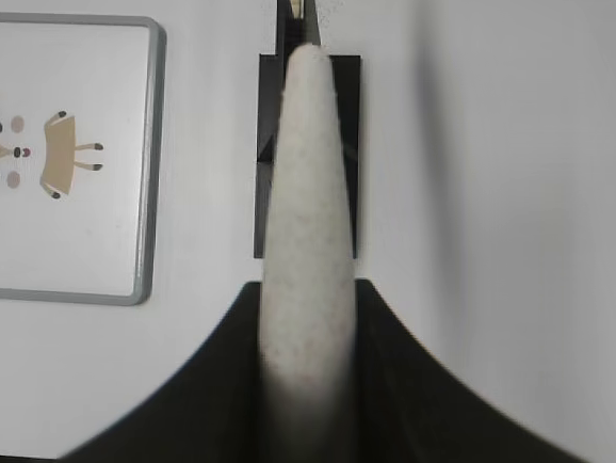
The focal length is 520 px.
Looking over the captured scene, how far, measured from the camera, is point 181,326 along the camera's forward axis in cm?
41.5

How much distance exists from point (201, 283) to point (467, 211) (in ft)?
0.698

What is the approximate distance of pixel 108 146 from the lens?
16.16 inches

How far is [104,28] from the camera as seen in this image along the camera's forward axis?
40.8 centimetres

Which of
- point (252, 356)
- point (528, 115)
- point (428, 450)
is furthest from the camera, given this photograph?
point (528, 115)

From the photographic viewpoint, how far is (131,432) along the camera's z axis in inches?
2.63

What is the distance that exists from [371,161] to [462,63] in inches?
3.99

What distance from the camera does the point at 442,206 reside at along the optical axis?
399 mm

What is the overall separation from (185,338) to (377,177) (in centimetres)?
19.5

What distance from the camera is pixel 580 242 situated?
394mm

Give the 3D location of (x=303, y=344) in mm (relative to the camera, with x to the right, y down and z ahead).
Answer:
(-1, 20, 92)

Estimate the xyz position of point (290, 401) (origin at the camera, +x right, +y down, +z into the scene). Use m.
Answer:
(-0.003, 0.028, 0.088)

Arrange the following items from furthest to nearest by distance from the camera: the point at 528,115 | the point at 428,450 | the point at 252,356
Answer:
the point at 528,115
the point at 252,356
the point at 428,450

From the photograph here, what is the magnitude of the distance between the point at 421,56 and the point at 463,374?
0.245 meters

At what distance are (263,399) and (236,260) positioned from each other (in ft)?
1.060

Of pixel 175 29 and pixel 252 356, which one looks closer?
pixel 252 356

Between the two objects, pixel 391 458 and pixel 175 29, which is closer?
pixel 391 458

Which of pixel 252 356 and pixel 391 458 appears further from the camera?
pixel 252 356

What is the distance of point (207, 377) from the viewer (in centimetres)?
8.1

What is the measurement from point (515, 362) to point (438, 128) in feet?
0.610

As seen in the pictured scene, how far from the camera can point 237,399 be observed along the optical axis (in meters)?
0.075

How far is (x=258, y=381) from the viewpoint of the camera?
0.091m

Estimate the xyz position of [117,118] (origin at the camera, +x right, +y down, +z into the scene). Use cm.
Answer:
(-14.9, -8.8, 41.0)
